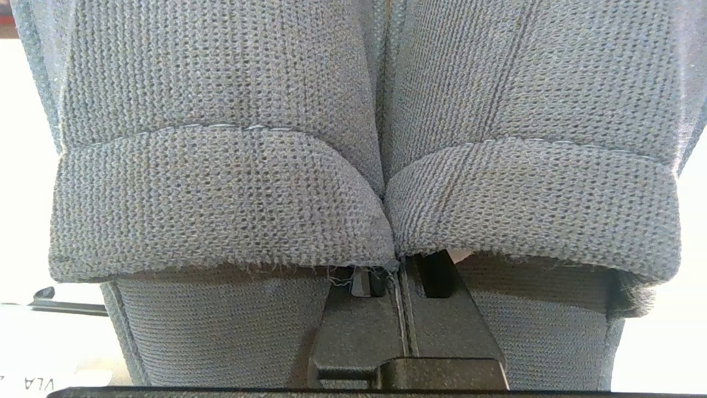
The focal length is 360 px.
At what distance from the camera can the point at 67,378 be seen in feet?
1.207

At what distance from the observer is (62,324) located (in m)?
0.384
